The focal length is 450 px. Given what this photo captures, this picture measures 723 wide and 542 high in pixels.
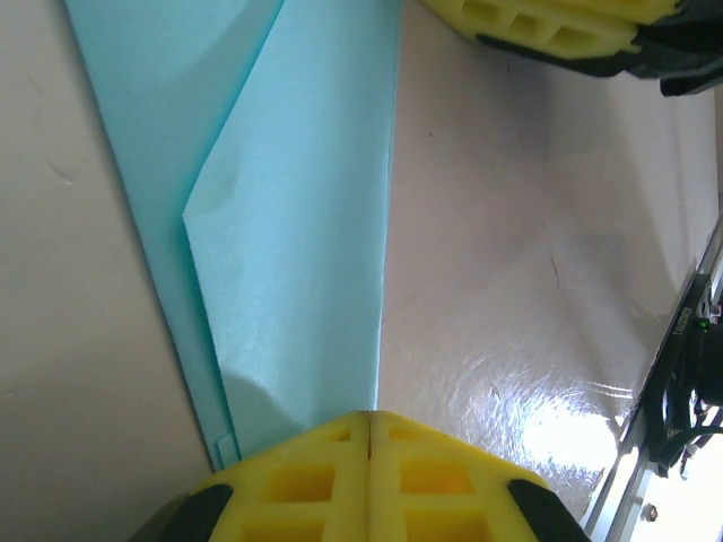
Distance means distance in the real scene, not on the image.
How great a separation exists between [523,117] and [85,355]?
0.478 feet

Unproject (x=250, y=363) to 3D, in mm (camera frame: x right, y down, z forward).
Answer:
(-20, 16, 79)

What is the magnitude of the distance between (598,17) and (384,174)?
0.059 meters

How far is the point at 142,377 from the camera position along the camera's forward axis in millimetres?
66

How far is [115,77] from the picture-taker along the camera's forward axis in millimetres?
63

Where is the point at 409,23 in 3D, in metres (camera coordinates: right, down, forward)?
(0.012, -0.061, 0.108)

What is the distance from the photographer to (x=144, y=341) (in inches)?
2.61

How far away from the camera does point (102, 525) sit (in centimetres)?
6.3

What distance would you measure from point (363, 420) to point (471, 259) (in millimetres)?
64

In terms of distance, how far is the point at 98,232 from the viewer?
0.062 m

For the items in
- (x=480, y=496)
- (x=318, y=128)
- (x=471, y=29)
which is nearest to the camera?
(x=480, y=496)

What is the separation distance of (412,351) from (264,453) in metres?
0.048

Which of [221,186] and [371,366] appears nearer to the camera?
[221,186]

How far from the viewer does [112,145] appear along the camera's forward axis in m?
0.063

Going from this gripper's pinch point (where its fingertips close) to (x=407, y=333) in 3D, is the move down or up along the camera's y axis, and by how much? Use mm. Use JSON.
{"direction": "up", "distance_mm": 19}

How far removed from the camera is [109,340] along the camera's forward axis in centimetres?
6.3

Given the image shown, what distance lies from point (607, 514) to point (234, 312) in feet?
0.804

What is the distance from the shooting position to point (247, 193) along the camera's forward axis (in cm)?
7.8

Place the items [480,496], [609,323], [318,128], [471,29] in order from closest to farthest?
[480,496]
[318,128]
[471,29]
[609,323]

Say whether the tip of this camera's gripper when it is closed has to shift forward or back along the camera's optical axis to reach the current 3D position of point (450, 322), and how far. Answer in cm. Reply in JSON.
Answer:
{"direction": "forward", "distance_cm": 2.9}

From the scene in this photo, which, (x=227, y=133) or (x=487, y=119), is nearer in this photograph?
(x=227, y=133)

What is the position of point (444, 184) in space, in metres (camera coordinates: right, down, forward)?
(0.022, -0.023, 0.120)

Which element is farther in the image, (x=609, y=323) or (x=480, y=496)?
(x=609, y=323)

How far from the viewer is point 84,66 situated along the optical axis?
2.37 inches

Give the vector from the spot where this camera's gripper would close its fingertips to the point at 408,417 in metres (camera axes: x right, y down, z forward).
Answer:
(0.010, 0.002, 0.017)

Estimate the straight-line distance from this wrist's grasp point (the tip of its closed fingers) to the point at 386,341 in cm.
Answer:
2.2

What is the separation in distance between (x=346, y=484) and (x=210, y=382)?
2.8cm
